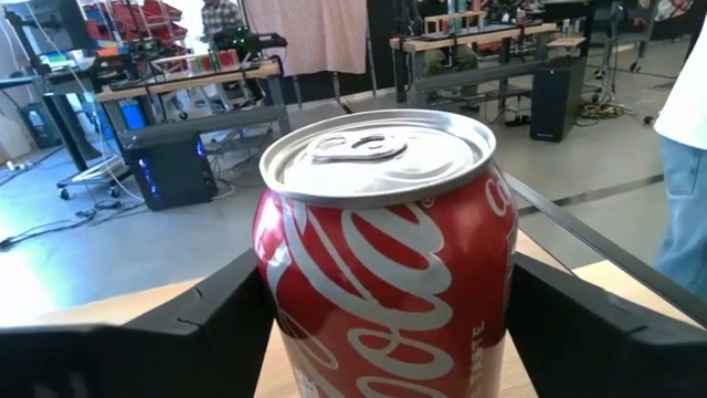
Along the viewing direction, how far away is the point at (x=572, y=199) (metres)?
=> roughly 2.17 m
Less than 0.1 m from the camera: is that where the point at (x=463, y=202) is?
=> yes
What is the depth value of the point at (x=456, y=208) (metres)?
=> roughly 0.07 m
